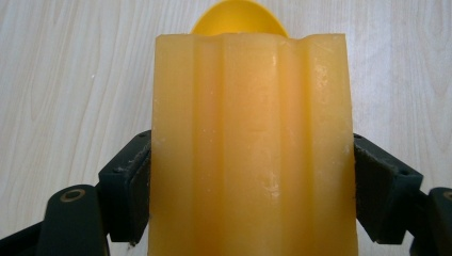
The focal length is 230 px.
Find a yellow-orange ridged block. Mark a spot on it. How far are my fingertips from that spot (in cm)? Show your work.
Where the fingertips would meet: pixel (245, 143), depth ≈ 11.4 cm
Yellow-orange ridged block: pixel (253, 174), depth ≈ 7.3 cm
Forward = object depth − fingertip depth = 7.3 − 11.4 = -4.1 cm
Right of the fingertips ≈ -0.1 cm
Down from the fingertips ≈ 0.7 cm
Straight-line distance = √(forward² + right² + down²) = √((-4.1)² + (-0.1)² + 0.7²) = 4.2 cm
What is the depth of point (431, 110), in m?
0.181
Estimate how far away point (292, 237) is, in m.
0.073
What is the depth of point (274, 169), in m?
0.073
